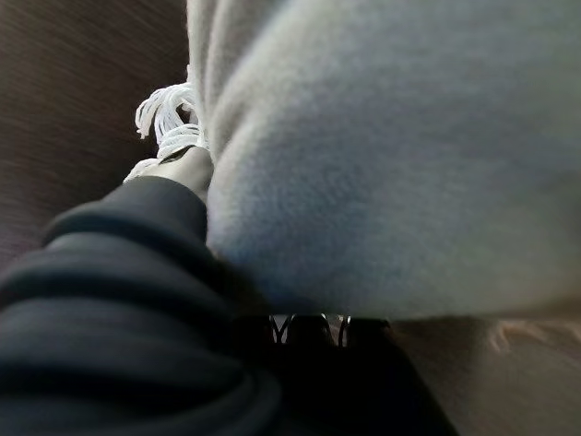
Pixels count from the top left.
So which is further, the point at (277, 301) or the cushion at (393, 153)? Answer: the point at (277, 301)
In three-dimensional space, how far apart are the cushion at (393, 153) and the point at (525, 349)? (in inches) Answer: 7.3 in
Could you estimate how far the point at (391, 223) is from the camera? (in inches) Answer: 2.3 in
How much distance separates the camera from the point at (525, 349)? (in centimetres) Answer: 16.7 cm
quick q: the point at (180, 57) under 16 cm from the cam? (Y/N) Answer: N
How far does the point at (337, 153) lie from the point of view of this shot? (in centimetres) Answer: 5.7 cm
